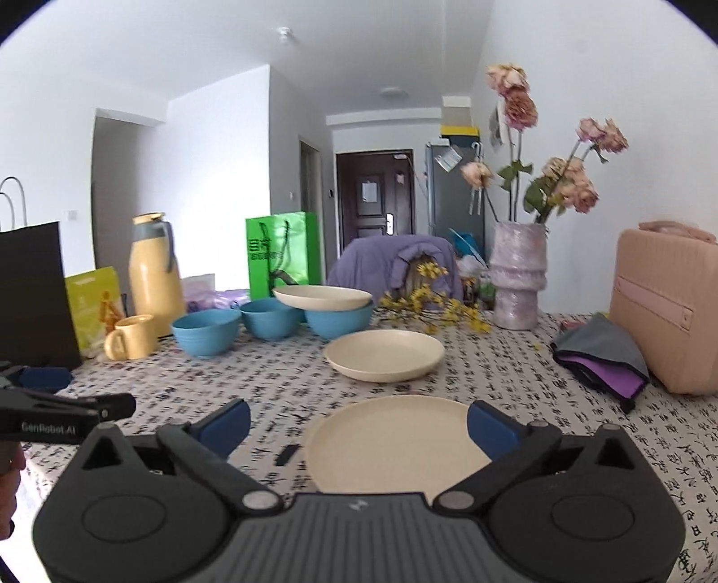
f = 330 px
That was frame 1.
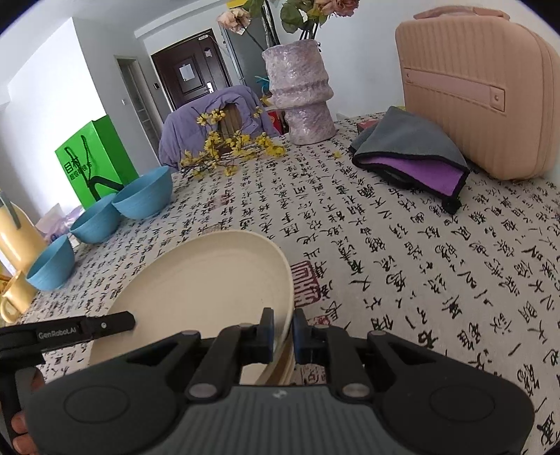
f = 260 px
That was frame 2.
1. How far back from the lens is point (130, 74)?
~270.8 centimetres
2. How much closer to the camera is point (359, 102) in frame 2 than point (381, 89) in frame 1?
223.6 centimetres
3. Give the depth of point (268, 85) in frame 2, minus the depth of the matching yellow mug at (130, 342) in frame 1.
163.8 centimetres
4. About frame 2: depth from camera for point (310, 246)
~28.7 centimetres
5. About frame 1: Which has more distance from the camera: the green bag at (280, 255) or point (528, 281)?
The green bag at (280, 255)
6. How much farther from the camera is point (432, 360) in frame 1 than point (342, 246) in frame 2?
26.2 centimetres
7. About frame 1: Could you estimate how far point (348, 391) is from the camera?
~47.0 centimetres
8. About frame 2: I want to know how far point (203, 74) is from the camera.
~370.9 centimetres
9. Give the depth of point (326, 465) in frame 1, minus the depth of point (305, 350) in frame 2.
21.5 centimetres
